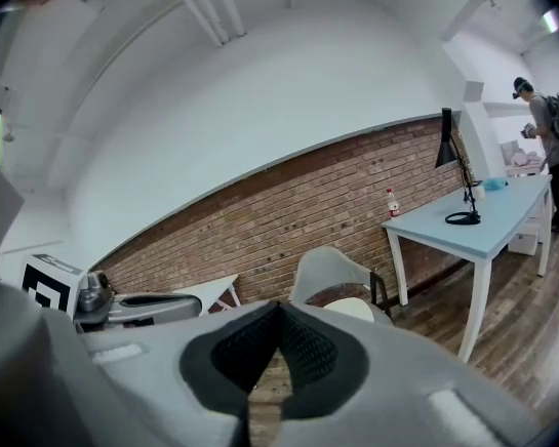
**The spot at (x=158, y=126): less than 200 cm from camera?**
yes

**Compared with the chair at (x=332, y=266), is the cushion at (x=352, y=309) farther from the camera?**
no

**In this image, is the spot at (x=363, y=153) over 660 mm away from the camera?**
yes

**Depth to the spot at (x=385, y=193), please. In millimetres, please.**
1011 mm

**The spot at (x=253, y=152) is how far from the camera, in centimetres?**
96.8 cm

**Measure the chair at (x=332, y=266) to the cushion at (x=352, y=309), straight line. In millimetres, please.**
280 mm

